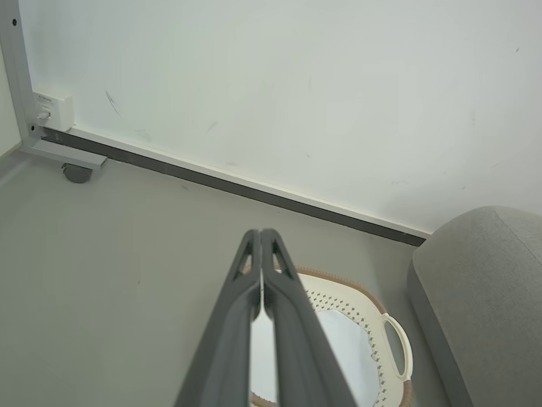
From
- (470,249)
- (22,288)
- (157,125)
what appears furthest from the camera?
(157,125)

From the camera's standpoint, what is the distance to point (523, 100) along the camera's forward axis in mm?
702

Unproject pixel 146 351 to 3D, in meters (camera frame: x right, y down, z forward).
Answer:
(-0.217, 0.259, 0.455)

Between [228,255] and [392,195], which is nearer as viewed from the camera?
[228,255]

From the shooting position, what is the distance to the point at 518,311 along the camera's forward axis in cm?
46.6

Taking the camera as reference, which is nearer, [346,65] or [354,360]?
[354,360]

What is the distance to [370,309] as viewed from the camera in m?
0.532

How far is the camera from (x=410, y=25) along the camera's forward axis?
0.611 metres

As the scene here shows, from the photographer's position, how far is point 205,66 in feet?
2.167

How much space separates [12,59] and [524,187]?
1348mm

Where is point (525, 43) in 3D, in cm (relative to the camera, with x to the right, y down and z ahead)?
(56.6, -35.7, 62.5)

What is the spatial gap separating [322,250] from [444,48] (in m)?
0.571

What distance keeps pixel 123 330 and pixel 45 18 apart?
0.710 meters

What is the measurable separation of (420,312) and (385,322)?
23.9 cm

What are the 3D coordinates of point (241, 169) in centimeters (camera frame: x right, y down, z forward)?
(-8.9, -10.1, 83.1)

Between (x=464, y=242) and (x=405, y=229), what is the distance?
1.144 ft

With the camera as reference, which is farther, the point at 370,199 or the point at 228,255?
the point at 370,199

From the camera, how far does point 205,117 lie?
0.735m

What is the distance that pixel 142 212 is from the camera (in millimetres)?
694

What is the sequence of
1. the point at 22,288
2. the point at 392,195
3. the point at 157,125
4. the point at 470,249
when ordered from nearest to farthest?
the point at 22,288
the point at 470,249
the point at 157,125
the point at 392,195

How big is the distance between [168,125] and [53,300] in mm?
496

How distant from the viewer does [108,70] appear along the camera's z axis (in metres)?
0.663

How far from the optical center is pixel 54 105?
2.179 ft
